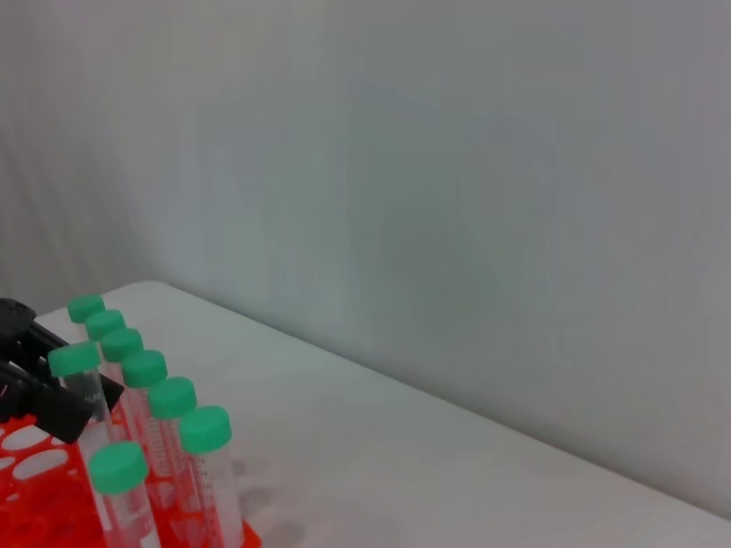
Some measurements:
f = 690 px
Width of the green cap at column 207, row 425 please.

0.8 inches

